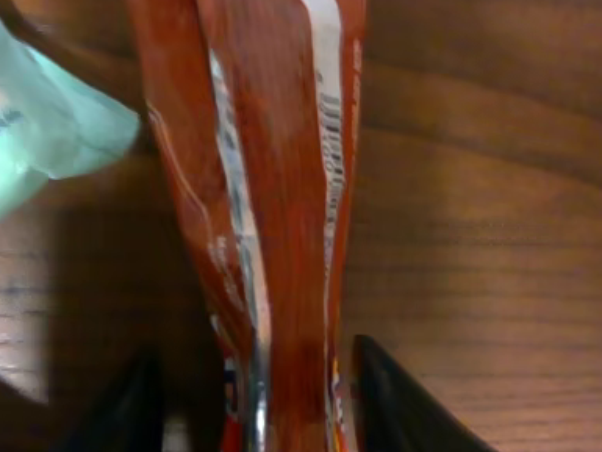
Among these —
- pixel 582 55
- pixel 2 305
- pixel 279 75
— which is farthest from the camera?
pixel 582 55

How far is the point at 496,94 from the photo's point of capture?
118 millimetres

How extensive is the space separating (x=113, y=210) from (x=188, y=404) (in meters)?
0.04

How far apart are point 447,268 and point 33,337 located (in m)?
0.09

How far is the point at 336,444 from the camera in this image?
8.0 cm

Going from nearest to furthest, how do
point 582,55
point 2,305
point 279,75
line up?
point 279,75 < point 2,305 < point 582,55

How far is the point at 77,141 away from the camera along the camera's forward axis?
0.08 metres

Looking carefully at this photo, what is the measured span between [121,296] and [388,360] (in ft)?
0.17

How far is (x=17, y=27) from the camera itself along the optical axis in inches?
3.53

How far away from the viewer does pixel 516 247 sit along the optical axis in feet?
0.40

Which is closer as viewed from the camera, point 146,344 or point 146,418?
point 146,418

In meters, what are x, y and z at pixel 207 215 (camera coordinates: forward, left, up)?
(0.072, 0.014, 0.002)

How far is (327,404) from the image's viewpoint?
7.8 centimetres

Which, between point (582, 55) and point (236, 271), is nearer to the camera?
point (236, 271)

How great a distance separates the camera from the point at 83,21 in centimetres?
9.3

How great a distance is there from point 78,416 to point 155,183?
48 mm

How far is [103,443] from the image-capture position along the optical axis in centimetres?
6.1

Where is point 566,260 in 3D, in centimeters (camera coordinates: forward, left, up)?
(12.5, -6.1, -0.8)

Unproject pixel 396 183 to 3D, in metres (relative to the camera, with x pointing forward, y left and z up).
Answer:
(0.112, -0.020, 0.009)

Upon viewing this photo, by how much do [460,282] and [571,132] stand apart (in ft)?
0.14

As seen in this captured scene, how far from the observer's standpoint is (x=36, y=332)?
93 mm

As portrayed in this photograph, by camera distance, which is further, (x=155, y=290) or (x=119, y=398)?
(x=155, y=290)
